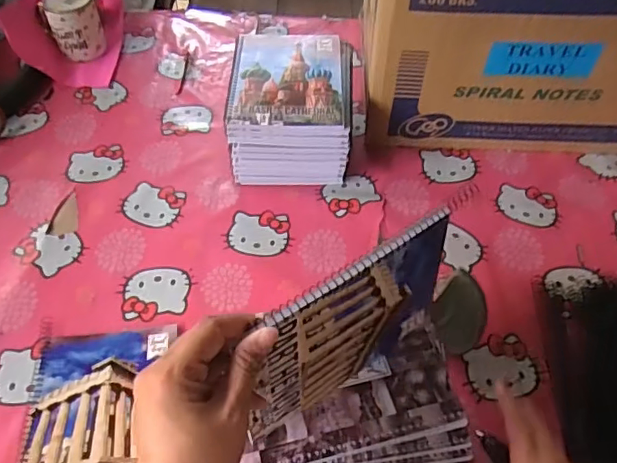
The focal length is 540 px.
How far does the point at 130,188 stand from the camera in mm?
746

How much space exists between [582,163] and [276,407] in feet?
1.992

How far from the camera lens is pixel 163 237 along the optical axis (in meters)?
0.697

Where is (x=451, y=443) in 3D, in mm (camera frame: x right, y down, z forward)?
(121, 179, 452)

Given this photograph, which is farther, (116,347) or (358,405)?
(116,347)

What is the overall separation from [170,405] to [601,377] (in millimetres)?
487

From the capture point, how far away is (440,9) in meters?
0.617

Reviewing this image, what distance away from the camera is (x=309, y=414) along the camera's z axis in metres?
0.457

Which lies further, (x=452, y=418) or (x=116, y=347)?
(x=116, y=347)

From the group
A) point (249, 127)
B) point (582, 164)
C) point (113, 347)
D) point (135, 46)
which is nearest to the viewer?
point (113, 347)

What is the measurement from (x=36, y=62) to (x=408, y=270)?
0.741m

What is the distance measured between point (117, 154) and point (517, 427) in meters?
0.630

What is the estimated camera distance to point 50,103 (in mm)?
853

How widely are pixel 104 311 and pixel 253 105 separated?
1.027 ft

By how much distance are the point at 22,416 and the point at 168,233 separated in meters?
0.265

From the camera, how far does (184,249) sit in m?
0.684

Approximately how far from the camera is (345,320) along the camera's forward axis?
16.27 inches

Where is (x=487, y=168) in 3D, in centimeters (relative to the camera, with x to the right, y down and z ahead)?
(25.9, -9.1, 77.4)

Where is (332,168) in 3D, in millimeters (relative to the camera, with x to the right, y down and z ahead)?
(33, -87, 734)

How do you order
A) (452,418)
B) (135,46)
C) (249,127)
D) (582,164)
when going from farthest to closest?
(135,46)
(582,164)
(249,127)
(452,418)

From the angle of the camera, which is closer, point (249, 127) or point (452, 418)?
point (452, 418)

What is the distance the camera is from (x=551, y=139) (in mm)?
775

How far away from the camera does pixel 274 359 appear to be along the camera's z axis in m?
0.378
